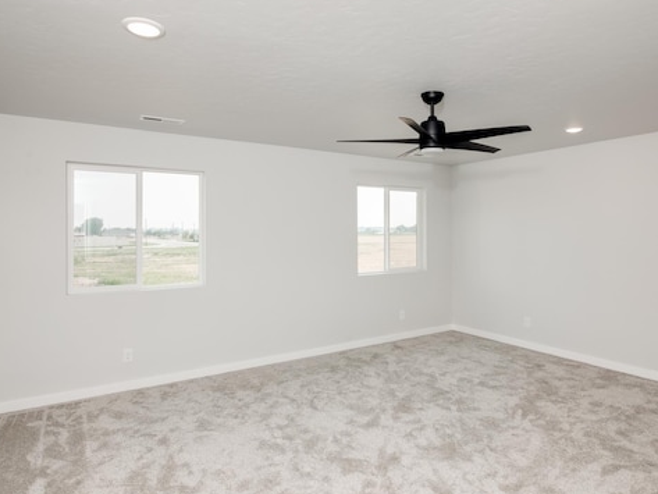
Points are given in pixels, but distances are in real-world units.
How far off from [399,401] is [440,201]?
3.39 m

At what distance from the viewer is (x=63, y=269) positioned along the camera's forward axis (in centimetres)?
410

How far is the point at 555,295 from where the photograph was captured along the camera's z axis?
516 cm

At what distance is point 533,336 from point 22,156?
5656mm

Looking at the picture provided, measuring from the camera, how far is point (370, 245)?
5.93 metres

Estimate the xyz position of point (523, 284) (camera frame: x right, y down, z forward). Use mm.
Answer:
(2480, 475, 5524)

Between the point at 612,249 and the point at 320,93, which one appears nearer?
the point at 320,93

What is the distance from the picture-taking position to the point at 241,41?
7.57 ft

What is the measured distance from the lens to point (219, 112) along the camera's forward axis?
369 centimetres

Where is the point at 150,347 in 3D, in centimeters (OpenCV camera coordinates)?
(-170, 96, 447)

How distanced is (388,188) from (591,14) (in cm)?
409

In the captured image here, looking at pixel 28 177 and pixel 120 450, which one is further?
pixel 28 177

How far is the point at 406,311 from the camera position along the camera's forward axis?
6129 mm

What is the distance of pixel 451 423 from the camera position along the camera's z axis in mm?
3389

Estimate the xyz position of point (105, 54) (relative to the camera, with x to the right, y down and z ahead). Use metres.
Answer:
(-1.24, -1.07, 2.55)

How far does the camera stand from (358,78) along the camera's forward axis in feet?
9.23

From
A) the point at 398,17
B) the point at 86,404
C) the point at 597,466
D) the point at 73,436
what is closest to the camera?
the point at 398,17

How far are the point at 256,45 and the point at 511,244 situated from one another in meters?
4.43

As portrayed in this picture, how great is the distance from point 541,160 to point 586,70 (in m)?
2.86

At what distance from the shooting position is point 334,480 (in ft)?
8.80

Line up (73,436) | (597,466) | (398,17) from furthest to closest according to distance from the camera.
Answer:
(73,436) → (597,466) → (398,17)

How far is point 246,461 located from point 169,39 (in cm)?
252
